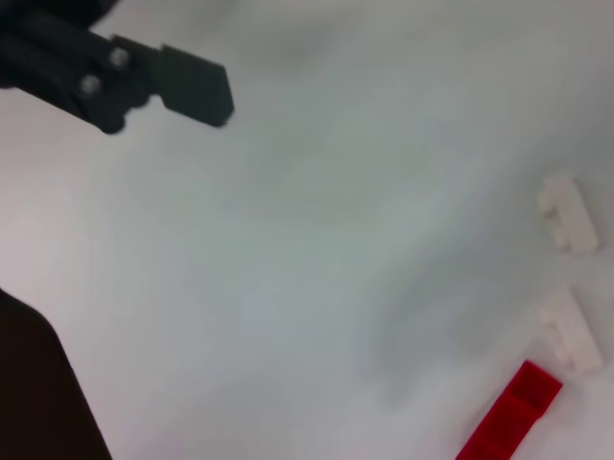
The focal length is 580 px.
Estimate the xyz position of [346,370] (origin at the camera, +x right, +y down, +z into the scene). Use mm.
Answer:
(15, 60, 254)

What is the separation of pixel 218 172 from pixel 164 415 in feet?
0.399

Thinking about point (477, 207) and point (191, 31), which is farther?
point (191, 31)

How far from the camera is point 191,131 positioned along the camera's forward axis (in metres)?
0.309

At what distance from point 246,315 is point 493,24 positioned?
17.8 centimetres

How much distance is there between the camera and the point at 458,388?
9.38 inches

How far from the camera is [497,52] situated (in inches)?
10.47

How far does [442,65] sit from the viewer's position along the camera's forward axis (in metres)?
0.273

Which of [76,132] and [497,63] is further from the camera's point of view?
[76,132]

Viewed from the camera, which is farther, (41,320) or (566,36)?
(41,320)

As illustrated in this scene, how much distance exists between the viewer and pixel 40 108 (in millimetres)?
349

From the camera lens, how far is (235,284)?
280 millimetres

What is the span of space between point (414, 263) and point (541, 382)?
6.9 centimetres

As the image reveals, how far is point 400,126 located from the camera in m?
0.272

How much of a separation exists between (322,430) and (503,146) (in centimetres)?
14.6

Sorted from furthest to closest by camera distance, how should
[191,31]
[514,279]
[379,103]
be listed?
[191,31]
[379,103]
[514,279]

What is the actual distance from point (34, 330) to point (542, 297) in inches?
10.03

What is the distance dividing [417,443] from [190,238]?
14.5 cm

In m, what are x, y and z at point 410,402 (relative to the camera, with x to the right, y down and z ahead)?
(0.040, 0.071, 0.243)

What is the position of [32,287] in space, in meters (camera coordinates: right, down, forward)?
(-0.153, 0.030, 0.320)

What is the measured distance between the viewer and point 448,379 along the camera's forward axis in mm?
240

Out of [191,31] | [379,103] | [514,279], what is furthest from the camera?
[191,31]

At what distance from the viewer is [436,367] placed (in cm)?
24.3
